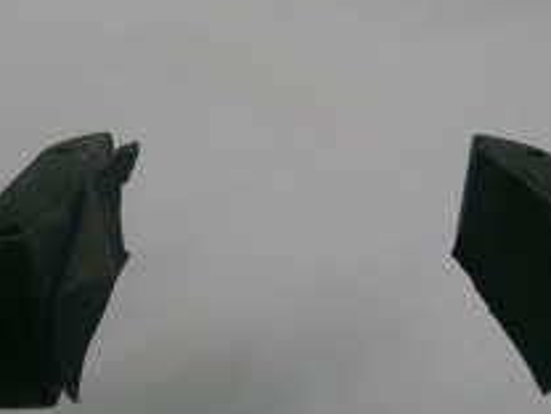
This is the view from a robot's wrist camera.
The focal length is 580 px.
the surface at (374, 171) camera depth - 20 cm
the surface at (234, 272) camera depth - 16 cm
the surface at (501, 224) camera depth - 10 cm
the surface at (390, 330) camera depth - 16 cm
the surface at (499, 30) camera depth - 28 cm
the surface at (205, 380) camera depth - 14 cm
